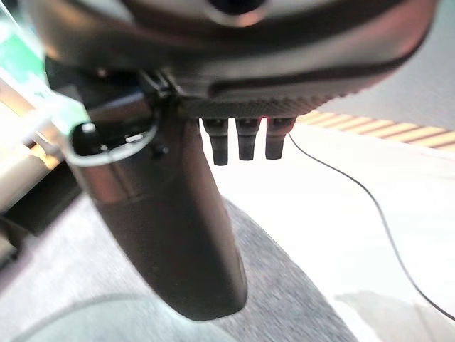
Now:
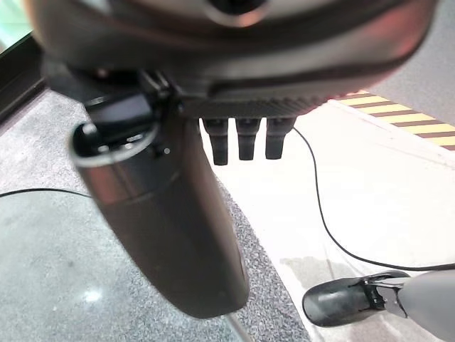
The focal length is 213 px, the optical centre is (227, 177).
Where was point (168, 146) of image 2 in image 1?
on the gripper
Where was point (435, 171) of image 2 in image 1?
out of view
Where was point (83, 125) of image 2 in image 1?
on the gripper
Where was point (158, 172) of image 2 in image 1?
on the gripper
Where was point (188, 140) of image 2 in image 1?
on the gripper
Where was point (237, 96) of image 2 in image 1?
on the gripper
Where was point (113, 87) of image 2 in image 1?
on the gripper
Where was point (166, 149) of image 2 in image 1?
on the gripper
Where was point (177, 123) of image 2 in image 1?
on the gripper
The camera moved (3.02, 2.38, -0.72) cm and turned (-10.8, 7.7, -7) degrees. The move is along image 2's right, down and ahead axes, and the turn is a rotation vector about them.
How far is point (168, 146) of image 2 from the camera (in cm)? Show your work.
Same point in image 1: it moves with the camera, so can't triangulate
Depth ~ 6.7 cm
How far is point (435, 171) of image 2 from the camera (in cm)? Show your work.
Same point in image 1: out of view, so can't triangulate
Depth ~ 61.5 cm
